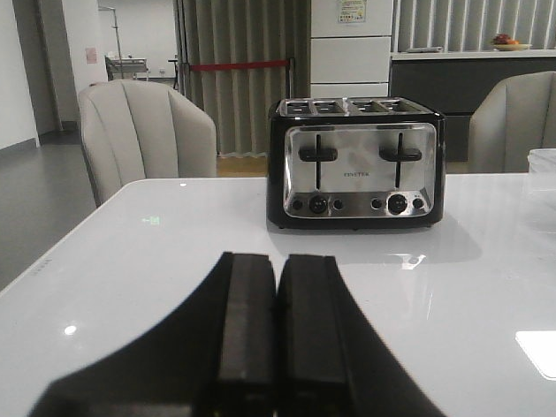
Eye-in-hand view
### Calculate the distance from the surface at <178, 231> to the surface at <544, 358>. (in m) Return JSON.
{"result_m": 0.471}

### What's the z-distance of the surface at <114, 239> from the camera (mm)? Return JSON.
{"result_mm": 622}

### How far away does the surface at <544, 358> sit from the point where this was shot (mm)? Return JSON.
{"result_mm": 370}

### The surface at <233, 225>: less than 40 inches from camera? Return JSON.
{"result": true}

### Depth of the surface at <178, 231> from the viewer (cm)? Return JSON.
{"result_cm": 64.5}

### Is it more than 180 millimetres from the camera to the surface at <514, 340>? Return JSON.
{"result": true}

